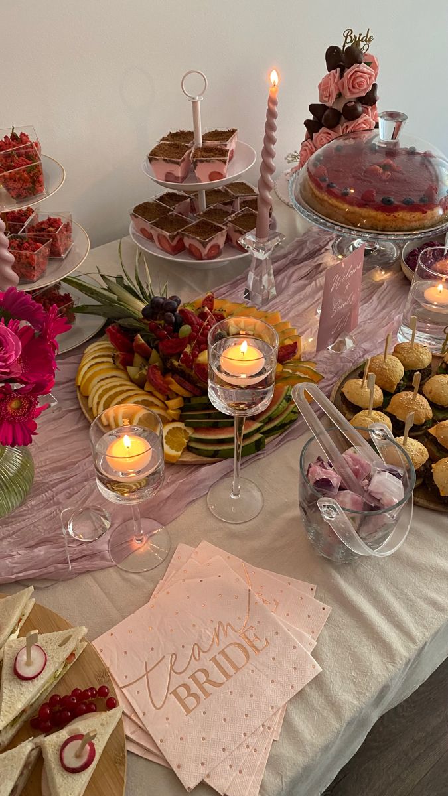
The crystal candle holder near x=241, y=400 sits 40 in from the camera.
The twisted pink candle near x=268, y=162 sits 51 in from the camera.
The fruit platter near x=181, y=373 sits 47 in from the camera.
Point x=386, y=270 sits 58 in from the camera.
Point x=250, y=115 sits 72 in from the camera.
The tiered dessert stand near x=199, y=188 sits 54 in from the camera.
